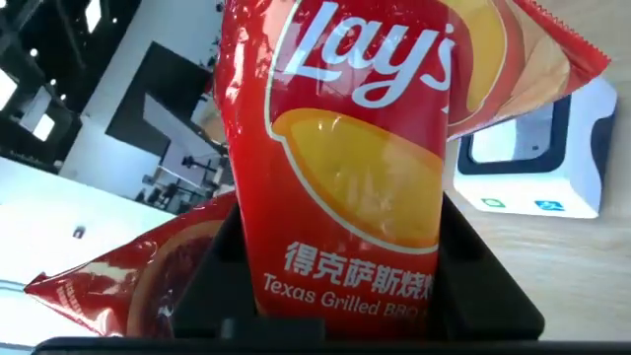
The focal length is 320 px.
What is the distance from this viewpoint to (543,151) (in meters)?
0.219

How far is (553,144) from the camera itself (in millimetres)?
215

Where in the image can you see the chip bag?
[345, 177]

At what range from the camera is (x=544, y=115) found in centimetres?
22.7

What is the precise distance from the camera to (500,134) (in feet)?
0.829

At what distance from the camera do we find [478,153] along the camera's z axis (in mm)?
264

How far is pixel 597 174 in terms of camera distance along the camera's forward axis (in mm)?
225
